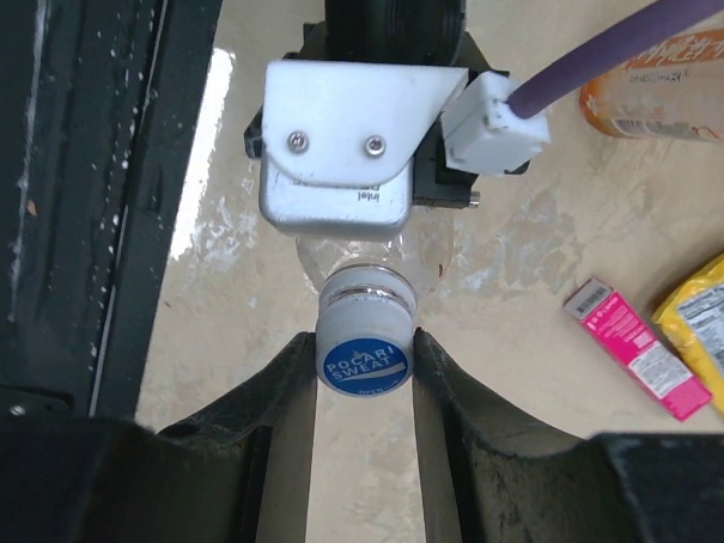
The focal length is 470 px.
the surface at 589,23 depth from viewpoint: 32.8 cm.
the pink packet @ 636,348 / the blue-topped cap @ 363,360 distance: 34.1 cm.
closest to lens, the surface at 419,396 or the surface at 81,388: The surface at 419,396.
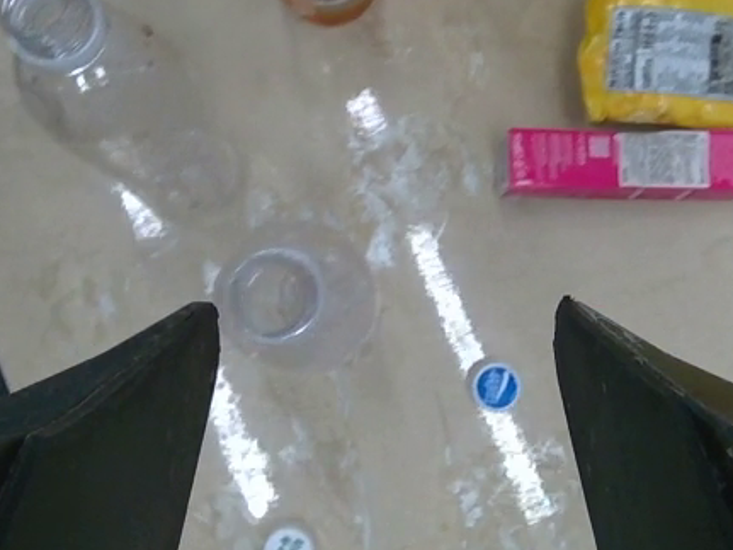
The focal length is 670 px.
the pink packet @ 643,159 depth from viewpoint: 38.5 cm.
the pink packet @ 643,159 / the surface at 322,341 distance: 22.1 cm.
